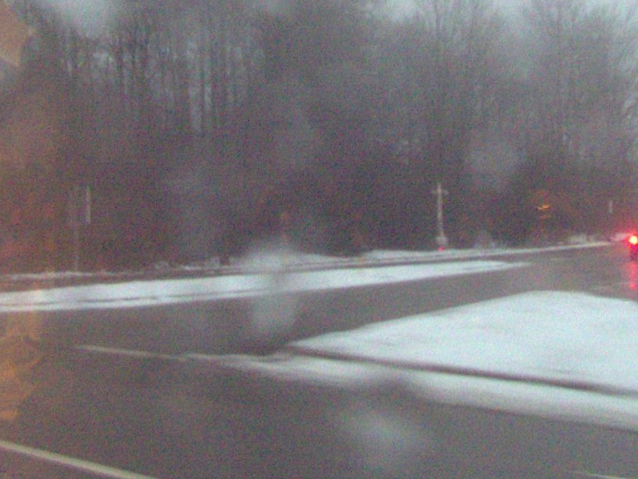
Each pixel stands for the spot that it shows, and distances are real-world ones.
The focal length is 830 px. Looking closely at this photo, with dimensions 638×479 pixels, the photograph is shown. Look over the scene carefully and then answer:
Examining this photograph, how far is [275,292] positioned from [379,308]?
452cm

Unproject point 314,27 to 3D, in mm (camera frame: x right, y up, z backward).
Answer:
(-12, 491, -1976)

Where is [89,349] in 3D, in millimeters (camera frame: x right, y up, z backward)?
(-3012, -1397, -10717)

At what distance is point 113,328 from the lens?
41.9 feet

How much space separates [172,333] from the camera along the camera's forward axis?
12261 mm

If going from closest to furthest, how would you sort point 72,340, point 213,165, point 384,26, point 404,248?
1. point 384,26
2. point 72,340
3. point 213,165
4. point 404,248

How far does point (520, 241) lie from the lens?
56.6 m

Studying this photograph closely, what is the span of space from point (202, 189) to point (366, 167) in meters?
10.3

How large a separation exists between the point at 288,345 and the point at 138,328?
10.7 feet

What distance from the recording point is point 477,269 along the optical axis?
3021 centimetres

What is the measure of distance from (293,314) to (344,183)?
3386 cm

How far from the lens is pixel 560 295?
15.9m

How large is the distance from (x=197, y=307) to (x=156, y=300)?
41.6 inches

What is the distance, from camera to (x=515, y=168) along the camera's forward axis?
5823 centimetres

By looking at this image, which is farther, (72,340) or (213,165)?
(213,165)

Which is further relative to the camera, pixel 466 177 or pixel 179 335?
pixel 466 177

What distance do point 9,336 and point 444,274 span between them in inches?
671

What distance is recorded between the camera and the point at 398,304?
54.0ft

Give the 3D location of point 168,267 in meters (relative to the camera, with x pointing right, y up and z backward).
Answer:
(-6.71, -1.19, -36.43)

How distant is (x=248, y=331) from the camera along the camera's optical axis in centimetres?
1229

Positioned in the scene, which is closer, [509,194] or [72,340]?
[72,340]

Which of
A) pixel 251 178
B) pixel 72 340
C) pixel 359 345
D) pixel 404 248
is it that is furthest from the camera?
pixel 404 248

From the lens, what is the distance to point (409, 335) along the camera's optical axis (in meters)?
10.1
